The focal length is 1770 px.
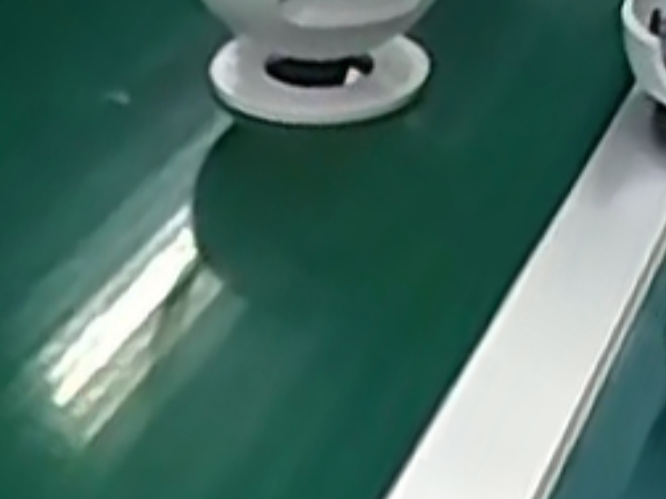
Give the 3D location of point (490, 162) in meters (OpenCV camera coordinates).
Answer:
(0.068, -0.038, 0.768)

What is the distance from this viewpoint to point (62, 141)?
770mm

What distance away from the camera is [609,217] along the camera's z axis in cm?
72.6

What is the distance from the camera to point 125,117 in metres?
0.76

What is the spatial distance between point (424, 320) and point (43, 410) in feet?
0.60

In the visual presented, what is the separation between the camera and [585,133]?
76.0 centimetres

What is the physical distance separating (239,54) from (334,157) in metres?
0.07

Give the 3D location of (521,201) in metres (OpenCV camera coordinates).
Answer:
(0.081, -0.021, 0.769)

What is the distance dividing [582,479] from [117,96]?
31.6 centimetres

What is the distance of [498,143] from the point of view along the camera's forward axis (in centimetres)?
76.5

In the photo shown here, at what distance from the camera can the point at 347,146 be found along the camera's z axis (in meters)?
0.76

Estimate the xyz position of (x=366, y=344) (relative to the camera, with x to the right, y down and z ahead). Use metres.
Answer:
(0.014, 0.042, 0.783)

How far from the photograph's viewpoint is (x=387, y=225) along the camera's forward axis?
764 mm

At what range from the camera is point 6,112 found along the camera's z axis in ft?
2.50

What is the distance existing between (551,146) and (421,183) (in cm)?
5.7

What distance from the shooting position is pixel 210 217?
75.9 centimetres

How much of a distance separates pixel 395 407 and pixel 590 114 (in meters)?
0.16
